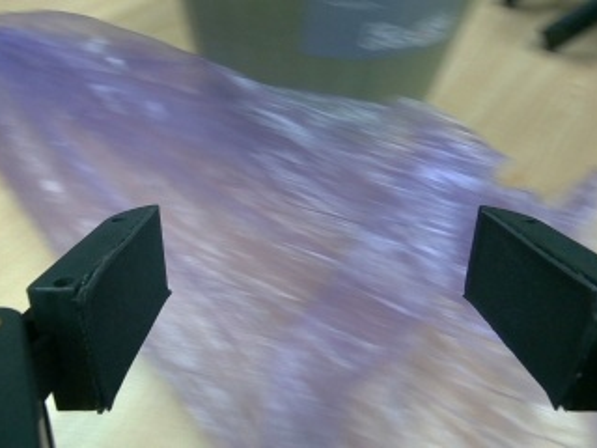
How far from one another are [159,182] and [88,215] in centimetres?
4.2

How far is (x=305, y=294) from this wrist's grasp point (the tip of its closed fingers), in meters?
0.084

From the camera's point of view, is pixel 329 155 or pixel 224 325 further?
pixel 329 155

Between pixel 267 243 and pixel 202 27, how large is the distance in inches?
5.13

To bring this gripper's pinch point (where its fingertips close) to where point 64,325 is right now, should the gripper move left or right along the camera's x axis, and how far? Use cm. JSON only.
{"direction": "left", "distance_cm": 4.4}

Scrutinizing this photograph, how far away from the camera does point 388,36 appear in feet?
0.632

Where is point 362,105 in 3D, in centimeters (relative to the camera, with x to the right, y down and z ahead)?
(3.7, -6.9, 23.7)

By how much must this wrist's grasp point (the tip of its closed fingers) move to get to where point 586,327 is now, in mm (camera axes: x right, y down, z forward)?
(40, 10, -46)

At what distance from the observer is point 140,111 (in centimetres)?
26.6

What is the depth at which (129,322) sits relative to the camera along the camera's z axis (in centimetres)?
7.8

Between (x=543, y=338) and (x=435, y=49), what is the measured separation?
18.1 centimetres

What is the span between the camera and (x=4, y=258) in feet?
0.642

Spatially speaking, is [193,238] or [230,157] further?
[230,157]

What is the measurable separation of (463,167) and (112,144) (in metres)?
0.216

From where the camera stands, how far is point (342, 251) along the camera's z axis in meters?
0.207

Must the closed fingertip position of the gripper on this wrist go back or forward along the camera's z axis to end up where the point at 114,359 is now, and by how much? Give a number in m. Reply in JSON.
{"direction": "back", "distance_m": 0.041}

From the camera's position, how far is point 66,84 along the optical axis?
0.919 ft

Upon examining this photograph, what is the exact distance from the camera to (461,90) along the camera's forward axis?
0.968 ft

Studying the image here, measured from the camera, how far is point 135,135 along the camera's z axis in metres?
0.252

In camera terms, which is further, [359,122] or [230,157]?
[359,122]

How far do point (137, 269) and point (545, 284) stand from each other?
79 mm

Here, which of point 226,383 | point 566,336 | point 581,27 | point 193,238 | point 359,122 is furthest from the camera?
point 581,27

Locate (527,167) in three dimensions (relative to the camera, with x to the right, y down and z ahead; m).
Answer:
(0.139, -0.035, 0.250)

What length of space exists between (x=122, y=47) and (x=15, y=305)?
21.9cm

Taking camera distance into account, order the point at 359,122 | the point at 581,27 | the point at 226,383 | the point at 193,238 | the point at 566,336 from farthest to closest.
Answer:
the point at 581,27
the point at 359,122
the point at 193,238
the point at 226,383
the point at 566,336

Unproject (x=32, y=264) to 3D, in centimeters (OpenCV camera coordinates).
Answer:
(-13.2, 2.0, 19.4)

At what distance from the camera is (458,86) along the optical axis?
0.978 feet
